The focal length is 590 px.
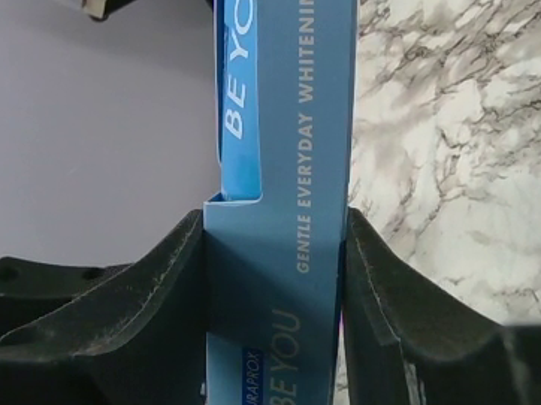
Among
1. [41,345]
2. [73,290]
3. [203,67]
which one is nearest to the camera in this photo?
[41,345]

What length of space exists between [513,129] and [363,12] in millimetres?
243

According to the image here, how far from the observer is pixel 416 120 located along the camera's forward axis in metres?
0.388

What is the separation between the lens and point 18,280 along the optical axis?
0.740 feet

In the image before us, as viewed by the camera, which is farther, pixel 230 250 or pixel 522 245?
pixel 522 245

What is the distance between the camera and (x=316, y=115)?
0.106 m

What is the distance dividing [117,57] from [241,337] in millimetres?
771

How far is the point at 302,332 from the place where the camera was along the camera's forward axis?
124 mm

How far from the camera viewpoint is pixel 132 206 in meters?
0.841

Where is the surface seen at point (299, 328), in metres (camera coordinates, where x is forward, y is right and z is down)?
(0.124, 0.006, 0.026)

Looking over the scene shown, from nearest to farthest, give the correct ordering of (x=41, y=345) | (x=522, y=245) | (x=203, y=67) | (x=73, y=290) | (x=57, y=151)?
1. (x=41, y=345)
2. (x=73, y=290)
3. (x=522, y=245)
4. (x=57, y=151)
5. (x=203, y=67)

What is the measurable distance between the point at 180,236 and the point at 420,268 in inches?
10.27

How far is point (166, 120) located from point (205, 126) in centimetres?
5.7

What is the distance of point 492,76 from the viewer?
0.318 meters

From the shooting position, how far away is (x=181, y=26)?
0.858 metres

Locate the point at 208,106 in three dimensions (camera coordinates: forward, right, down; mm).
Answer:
(872, -92, -143)

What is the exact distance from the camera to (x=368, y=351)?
0.082 m

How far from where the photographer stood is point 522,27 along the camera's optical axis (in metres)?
0.299

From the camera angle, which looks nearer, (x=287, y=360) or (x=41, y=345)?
(x=41, y=345)

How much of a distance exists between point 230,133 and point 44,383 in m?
0.075

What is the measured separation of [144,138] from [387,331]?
0.802 meters

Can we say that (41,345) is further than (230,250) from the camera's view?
No

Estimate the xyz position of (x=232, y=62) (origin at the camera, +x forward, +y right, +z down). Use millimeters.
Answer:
(113, -7, -27)
